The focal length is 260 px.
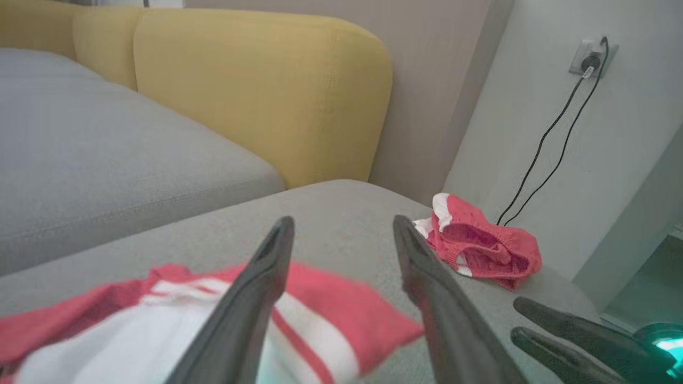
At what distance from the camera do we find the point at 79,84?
2.829ft

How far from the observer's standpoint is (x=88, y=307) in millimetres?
175

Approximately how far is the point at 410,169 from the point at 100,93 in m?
1.02

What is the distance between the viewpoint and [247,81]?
2.116ft

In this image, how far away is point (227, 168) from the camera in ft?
1.81

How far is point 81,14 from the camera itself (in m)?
1.26

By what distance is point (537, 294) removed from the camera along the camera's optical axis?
31.4 cm

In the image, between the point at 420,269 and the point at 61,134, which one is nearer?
the point at 420,269

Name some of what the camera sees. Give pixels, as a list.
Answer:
- wall socket [589,55]

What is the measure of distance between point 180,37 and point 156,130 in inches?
14.71

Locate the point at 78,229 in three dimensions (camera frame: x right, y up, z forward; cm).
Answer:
(-35.7, -3.5, 33.7)

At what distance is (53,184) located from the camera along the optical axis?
0.36 meters

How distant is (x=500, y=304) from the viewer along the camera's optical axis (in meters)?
0.29

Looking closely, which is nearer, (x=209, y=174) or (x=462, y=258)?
(x=462, y=258)

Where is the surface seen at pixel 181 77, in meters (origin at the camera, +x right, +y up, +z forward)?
(-0.510, 0.404, 0.812)

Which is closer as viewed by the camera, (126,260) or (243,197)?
(126,260)

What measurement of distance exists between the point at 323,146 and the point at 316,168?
57 mm

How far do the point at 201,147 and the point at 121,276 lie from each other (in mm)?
443
